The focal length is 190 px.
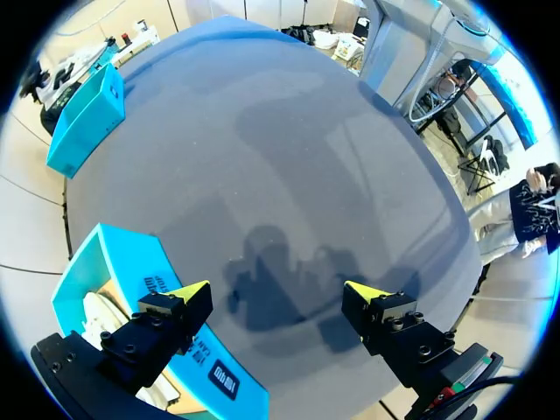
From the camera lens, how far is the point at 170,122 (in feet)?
1.130

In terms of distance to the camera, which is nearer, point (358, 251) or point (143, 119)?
point (358, 251)

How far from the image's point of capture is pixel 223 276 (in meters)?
0.277

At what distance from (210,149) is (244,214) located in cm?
15.1

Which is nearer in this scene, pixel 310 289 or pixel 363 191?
pixel 310 289

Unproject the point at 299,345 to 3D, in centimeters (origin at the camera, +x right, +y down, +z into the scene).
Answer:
(3.6, 22.0, 25.4)

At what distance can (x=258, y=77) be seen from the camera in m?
0.380

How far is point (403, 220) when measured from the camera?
0.306 metres

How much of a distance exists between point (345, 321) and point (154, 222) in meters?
0.387

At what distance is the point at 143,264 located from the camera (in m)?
0.203

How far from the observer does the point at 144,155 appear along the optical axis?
12.75 inches

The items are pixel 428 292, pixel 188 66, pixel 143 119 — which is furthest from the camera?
pixel 188 66

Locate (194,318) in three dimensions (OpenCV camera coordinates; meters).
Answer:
(-0.043, 0.054, 0.078)

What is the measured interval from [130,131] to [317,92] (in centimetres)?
49.6

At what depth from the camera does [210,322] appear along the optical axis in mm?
258

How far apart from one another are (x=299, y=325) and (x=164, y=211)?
31.2 centimetres

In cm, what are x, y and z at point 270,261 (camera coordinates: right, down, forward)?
(-1.2, 7.4, 28.6)

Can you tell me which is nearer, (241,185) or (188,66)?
(241,185)

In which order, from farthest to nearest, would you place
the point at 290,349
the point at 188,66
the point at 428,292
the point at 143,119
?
the point at 188,66, the point at 143,119, the point at 428,292, the point at 290,349

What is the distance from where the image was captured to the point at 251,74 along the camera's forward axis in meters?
0.383

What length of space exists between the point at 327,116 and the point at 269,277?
1.124ft

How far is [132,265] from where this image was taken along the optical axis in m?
0.178

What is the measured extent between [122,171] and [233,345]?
441mm
